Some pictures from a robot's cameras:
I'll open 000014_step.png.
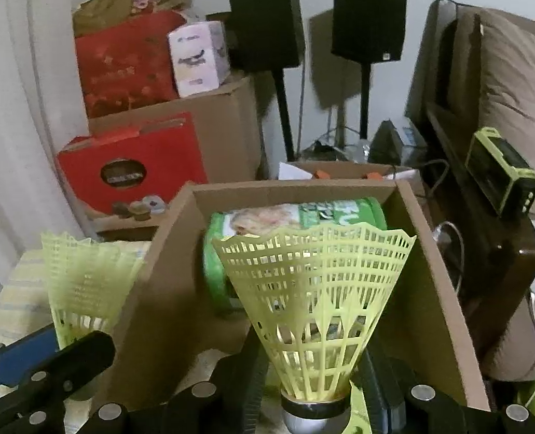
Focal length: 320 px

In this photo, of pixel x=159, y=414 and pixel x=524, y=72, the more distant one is pixel x=524, y=72.
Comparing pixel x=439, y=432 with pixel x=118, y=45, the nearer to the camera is pixel x=439, y=432.
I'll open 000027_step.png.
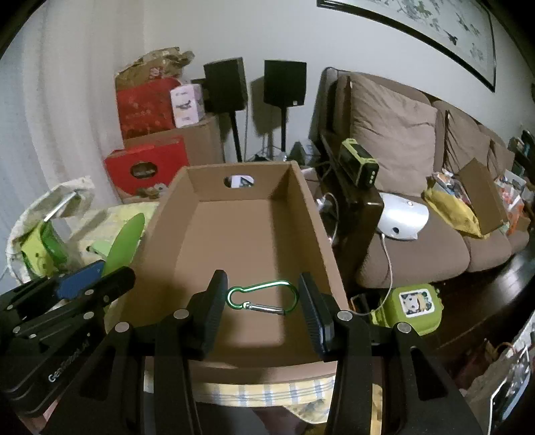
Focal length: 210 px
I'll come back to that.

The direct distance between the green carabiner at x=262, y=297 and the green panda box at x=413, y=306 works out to 23.9 inches.
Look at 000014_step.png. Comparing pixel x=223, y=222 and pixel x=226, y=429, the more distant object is pixel x=223, y=222.
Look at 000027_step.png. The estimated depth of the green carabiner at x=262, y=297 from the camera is 11.1 inches.
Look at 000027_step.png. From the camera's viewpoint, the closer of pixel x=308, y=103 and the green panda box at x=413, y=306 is the green panda box at x=413, y=306.
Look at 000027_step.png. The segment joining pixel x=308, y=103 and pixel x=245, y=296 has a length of 42.1 inches.
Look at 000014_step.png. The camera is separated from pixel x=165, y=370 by 9.3 inches.
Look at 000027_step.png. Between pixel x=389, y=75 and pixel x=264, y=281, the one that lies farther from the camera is pixel x=389, y=75.
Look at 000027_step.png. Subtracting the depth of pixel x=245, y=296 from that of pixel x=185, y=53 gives 12.8 inches.
